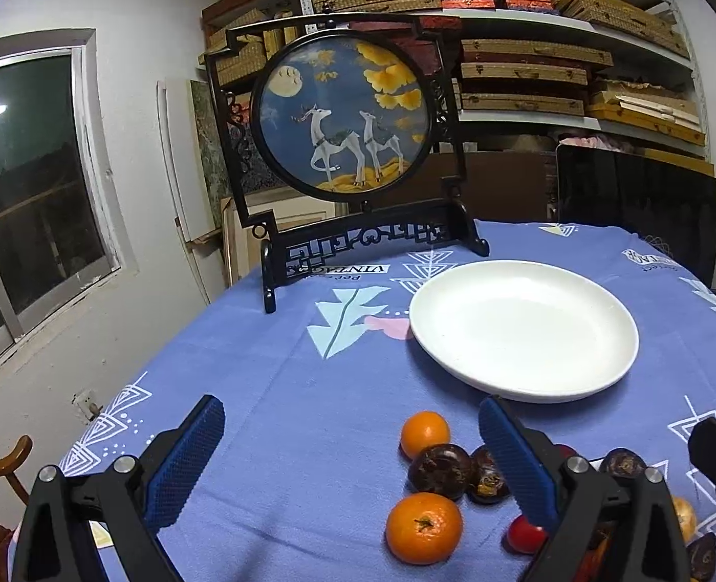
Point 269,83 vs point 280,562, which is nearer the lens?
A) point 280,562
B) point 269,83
A) point 280,562
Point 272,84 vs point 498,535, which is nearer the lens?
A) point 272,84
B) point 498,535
B) point 498,535
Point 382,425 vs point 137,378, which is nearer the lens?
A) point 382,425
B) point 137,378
A) point 382,425
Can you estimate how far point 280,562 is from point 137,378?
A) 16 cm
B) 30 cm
B) 30 cm
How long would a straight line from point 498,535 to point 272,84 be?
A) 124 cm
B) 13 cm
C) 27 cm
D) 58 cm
D) 58 cm
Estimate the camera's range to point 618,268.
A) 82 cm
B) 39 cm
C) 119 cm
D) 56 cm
B) 39 cm
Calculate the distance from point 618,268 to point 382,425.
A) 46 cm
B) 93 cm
A) 46 cm
